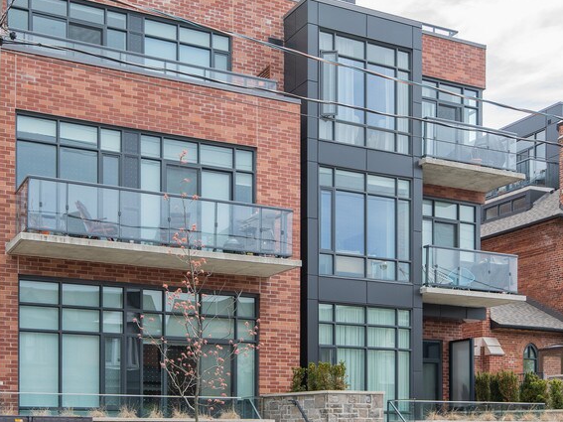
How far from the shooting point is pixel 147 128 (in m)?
20.3

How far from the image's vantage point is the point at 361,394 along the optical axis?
18616mm

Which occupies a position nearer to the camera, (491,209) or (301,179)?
(301,179)

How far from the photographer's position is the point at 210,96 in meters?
21.1

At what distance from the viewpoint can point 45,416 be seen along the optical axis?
608 inches

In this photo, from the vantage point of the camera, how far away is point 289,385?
21.2 m

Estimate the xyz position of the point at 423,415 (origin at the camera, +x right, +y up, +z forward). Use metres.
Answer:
(2.97, -4.28, 20.48)

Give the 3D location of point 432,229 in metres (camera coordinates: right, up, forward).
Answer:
(3.91, -0.49, 25.50)

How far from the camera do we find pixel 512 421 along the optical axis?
2070cm

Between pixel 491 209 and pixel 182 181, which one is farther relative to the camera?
pixel 491 209

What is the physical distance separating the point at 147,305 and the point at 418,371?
23.6ft

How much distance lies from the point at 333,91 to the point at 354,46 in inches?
52.8

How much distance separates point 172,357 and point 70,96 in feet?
18.7

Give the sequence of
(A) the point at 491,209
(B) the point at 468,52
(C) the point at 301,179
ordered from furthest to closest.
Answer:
1. (A) the point at 491,209
2. (B) the point at 468,52
3. (C) the point at 301,179

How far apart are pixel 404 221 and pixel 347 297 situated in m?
2.56

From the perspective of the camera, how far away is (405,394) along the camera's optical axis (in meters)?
23.2

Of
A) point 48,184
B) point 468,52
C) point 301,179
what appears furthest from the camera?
point 468,52

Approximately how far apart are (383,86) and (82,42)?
24.9ft

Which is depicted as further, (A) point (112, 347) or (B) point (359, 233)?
(B) point (359, 233)

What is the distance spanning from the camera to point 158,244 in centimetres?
1908

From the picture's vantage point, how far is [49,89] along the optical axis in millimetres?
19228

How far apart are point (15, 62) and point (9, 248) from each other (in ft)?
12.1

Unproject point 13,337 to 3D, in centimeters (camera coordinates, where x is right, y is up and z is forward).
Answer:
(-506, -238, 1816)
